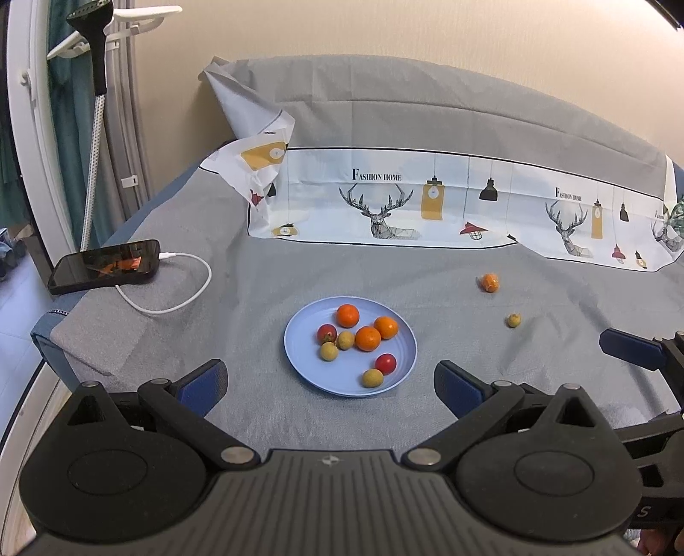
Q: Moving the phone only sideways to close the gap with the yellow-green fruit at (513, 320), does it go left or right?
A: right
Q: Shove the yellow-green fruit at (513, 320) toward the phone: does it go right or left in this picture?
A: left
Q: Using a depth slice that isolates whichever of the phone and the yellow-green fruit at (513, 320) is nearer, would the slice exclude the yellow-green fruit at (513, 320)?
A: yes
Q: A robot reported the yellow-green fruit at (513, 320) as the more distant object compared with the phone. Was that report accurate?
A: yes
